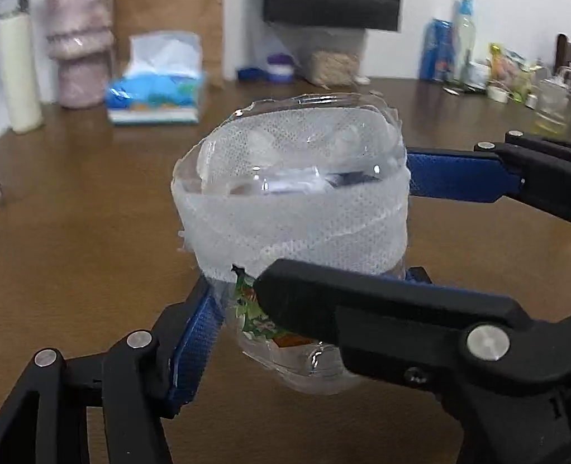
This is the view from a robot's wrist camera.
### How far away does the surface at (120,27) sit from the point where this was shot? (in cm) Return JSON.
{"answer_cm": 49.1}

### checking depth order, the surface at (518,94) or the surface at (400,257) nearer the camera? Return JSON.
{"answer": "surface at (400,257)"}

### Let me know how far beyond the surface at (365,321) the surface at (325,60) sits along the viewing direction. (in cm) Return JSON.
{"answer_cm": 53.5}

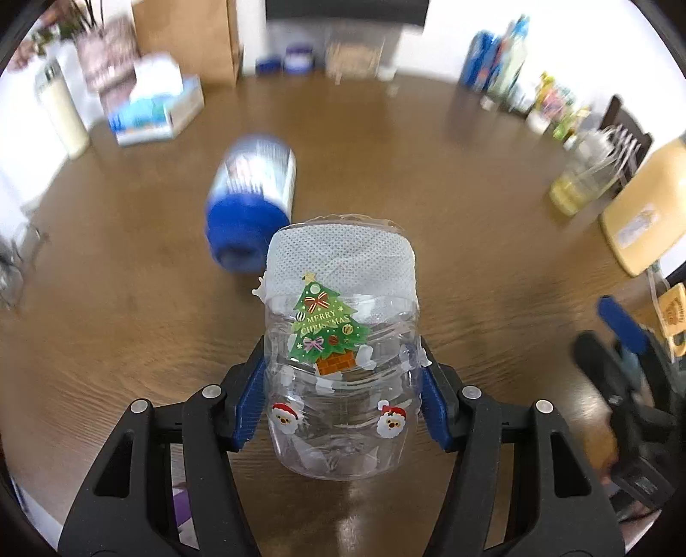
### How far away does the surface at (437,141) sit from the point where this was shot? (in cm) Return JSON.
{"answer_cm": 31.0}

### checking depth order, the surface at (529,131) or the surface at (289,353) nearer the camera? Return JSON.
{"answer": "surface at (289,353)"}

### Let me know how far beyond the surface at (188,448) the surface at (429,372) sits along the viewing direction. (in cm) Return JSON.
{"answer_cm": 3.6}

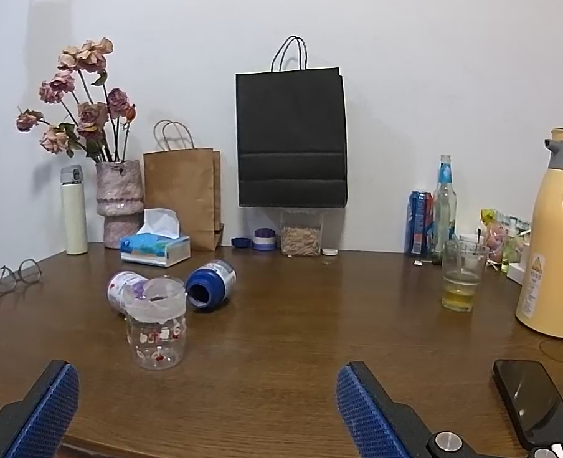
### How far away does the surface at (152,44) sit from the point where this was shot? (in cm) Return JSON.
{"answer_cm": 96.4}

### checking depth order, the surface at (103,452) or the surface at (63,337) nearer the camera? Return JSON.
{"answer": "surface at (103,452)"}

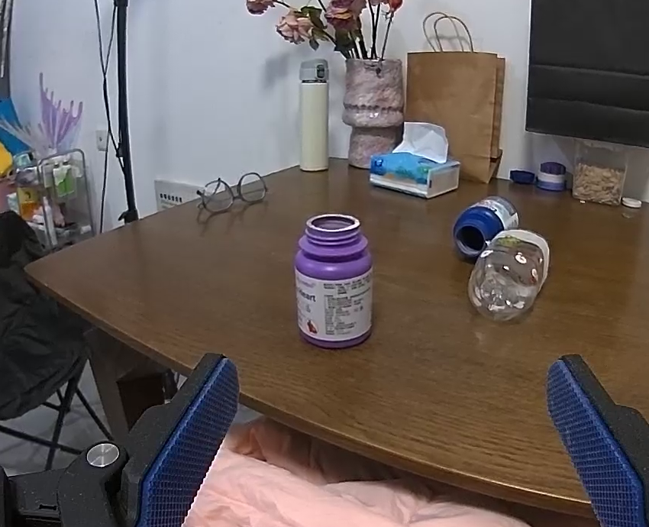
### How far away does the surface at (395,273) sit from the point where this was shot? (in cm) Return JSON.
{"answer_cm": 51.4}

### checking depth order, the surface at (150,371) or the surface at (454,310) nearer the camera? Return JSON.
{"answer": "surface at (454,310)"}

